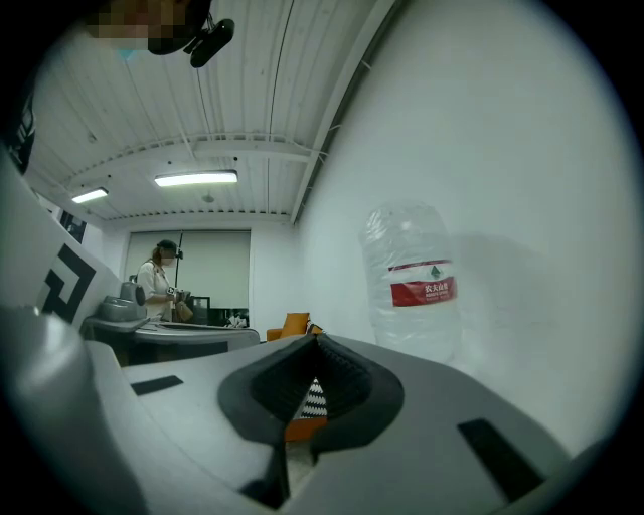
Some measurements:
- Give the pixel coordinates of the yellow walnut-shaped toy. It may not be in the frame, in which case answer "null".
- null
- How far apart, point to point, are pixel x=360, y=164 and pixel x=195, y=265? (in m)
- 3.63 meters
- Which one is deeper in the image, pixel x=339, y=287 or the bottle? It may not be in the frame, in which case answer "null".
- Pixel x=339, y=287
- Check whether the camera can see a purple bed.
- Nope
